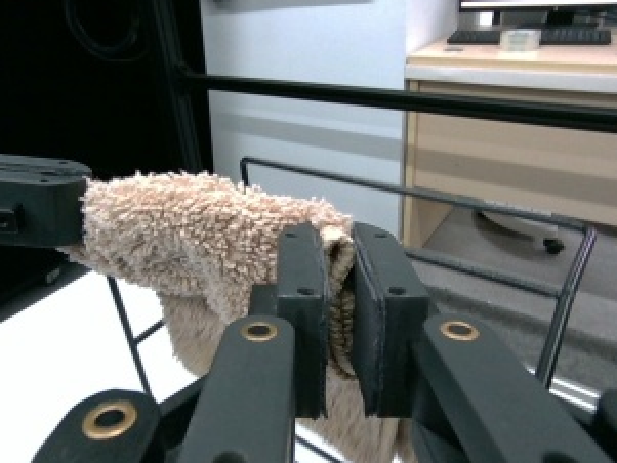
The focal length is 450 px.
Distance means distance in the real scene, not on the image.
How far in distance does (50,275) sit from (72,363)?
1.342m

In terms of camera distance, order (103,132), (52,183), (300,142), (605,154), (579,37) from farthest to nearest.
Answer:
(300,142) > (103,132) > (579,37) > (605,154) > (52,183)

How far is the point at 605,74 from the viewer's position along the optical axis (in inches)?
41.38

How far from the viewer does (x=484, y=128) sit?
131.5 centimetres

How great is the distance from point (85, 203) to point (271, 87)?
1.181 meters

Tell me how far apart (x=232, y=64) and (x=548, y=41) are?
3.409 ft

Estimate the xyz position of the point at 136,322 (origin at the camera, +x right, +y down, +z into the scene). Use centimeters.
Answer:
(-21.4, 11.3, 54.5)

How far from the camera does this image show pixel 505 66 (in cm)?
116.9

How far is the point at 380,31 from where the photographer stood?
130.1 centimetres

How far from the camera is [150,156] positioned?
1662 mm

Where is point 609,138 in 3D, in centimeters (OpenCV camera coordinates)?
(76.7, -23.8, 115.2)

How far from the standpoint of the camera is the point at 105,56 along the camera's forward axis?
4.576ft

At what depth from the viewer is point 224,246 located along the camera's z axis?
0.116 metres

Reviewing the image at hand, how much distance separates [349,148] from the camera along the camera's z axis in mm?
1586

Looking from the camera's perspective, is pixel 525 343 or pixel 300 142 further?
pixel 300 142

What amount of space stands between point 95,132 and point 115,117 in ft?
0.299

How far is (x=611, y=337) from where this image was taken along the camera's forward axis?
1309mm

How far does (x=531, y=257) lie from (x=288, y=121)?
1.039 meters

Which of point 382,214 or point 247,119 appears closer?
point 382,214

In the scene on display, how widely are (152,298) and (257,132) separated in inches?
51.42

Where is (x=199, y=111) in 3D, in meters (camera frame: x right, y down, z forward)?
(-0.458, -0.505, 1.858)

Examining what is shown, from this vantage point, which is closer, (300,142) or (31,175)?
(31,175)

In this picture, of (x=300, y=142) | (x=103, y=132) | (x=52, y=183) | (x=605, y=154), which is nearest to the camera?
(x=52, y=183)
